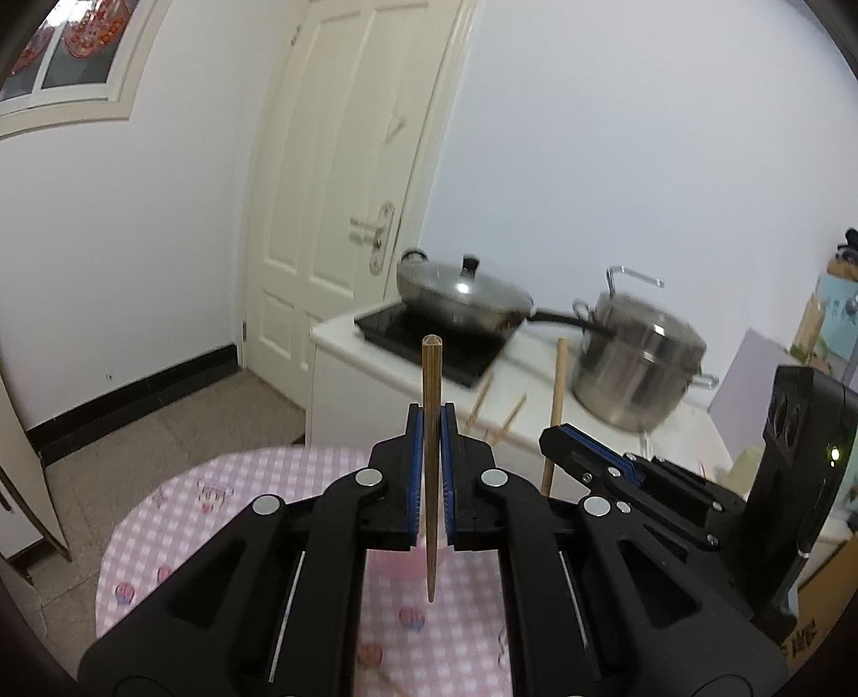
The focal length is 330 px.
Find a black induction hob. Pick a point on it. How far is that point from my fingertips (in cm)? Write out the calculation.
Where the fingertips would meet: at (431, 417), depth ≈ 13.1 cm
Black induction hob: at (397, 330), depth ≈ 66.6 cm
Ahead = object depth - fingertip depth = 66.6 - 13.1 = 53.5 cm
Right of the fingertips ≈ -6.9 cm
Down from the fingertips ≈ -3.5 cm
Total distance = sqrt(ahead^2 + right^2 + down^2) = sqrt(53.5^2 + (-6.9)^2 + (-3.5)^2) = 54.1 cm
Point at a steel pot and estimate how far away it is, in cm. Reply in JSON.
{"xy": [633, 378], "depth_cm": 54.0}
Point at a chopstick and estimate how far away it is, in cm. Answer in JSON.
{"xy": [561, 369], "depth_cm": 17.7}
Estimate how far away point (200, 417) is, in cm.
121.4
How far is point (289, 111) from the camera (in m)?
1.108
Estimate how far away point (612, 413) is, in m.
0.574
